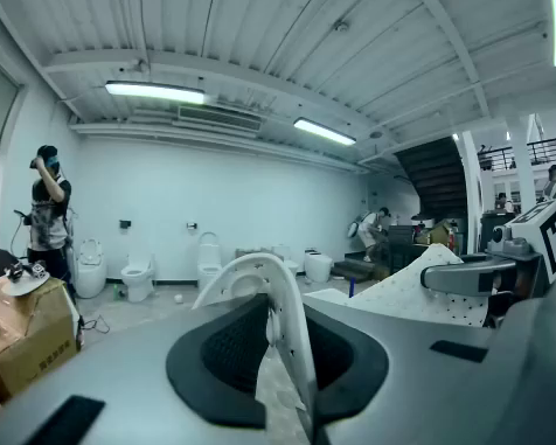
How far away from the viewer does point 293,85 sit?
1868 mm

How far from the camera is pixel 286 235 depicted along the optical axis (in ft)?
12.448

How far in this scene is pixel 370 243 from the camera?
4.025m

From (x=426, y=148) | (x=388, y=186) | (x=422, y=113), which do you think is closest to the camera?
(x=422, y=113)

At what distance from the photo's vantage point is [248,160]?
3.386 m

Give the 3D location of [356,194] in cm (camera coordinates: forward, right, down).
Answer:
(483.8, 228.1, -78.3)

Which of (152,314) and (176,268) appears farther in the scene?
(176,268)

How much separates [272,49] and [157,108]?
6.880 ft

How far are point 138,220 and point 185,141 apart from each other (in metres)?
1.608

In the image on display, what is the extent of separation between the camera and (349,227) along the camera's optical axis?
464.9cm

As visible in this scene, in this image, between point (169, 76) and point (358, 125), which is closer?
point (169, 76)

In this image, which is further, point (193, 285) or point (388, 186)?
point (388, 186)

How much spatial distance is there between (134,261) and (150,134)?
2034 millimetres

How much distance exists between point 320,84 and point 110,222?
12.730ft

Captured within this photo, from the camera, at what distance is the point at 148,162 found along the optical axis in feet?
8.420

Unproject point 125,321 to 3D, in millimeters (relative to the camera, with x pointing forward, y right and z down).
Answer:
(1518, -1719, 1187)

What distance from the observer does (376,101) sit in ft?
6.804

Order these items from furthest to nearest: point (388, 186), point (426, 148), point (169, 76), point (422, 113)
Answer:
point (388, 186), point (426, 148), point (422, 113), point (169, 76)

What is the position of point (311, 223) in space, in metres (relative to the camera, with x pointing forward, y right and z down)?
(4.080, 0.772, 0.032)

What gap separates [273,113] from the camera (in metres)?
2.531

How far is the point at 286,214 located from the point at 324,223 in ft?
3.502

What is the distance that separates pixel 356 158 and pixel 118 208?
5.258 metres

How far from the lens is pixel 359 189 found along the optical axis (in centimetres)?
488.0
